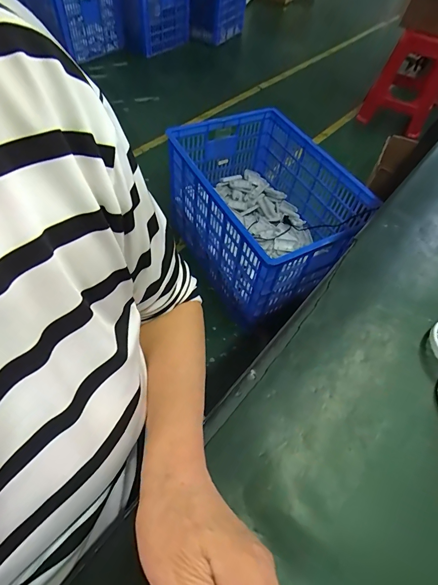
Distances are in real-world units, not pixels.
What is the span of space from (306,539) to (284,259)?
0.68 meters

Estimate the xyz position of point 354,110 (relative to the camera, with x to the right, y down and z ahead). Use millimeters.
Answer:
(728, -981, 1826)

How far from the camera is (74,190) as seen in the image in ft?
0.59

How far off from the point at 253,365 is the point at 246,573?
187 millimetres

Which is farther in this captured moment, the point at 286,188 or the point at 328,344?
the point at 286,188

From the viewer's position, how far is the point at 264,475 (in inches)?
10.84

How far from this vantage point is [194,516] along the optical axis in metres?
0.18

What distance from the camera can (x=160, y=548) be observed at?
0.17m

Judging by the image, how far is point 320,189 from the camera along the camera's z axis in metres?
1.18

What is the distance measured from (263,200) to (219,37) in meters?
1.15

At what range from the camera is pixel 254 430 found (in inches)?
11.57

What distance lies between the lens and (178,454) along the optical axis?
0.21 meters

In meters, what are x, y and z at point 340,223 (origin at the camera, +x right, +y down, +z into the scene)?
(0.419, -0.238, 1.170)

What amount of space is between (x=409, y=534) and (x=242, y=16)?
234.5 centimetres

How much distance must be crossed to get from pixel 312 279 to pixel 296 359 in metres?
0.76

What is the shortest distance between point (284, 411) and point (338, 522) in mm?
90

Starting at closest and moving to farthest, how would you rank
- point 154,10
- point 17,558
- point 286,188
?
1. point 17,558
2. point 286,188
3. point 154,10

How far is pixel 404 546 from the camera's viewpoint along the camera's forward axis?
252mm

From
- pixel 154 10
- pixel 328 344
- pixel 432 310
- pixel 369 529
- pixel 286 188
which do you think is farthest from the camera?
pixel 154 10

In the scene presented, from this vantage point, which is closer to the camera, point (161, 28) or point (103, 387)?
point (103, 387)

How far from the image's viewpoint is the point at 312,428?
0.30 meters

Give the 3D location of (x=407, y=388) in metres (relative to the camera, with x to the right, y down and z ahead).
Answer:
(0.187, 0.096, 0.338)

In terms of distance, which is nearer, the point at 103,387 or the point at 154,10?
the point at 103,387
